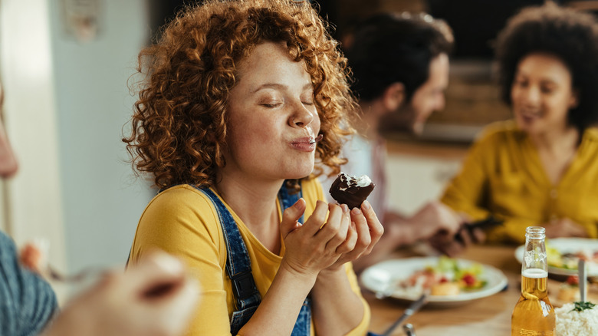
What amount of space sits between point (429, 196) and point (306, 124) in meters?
3.23

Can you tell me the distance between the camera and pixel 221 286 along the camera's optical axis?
1.01m

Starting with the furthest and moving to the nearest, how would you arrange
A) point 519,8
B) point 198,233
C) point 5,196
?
1. point 519,8
2. point 5,196
3. point 198,233

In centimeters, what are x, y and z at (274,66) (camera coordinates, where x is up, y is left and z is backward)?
(20, 5, -108)

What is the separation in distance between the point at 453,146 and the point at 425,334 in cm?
299

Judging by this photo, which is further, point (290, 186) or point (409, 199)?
point (409, 199)

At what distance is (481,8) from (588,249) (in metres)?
2.52

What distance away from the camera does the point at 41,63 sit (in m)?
3.21

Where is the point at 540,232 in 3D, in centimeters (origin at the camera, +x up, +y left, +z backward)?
(-11, -41, -96)

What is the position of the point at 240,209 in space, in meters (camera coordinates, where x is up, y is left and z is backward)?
(-0.09, 0.12, -1.17)

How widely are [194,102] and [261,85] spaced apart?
5.8 inches

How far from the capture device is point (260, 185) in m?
1.14

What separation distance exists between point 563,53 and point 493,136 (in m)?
0.44

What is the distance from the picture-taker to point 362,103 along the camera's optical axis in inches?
87.8

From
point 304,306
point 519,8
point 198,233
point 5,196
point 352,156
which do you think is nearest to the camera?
point 198,233

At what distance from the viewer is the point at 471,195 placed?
93.9 inches

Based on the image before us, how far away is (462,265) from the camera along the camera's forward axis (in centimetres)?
169

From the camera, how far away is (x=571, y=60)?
221 cm

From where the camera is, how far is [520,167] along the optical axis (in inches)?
92.0

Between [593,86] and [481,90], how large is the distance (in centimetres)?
180

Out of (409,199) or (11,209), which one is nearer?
(11,209)

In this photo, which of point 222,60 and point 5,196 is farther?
point 5,196

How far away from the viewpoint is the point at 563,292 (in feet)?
4.55
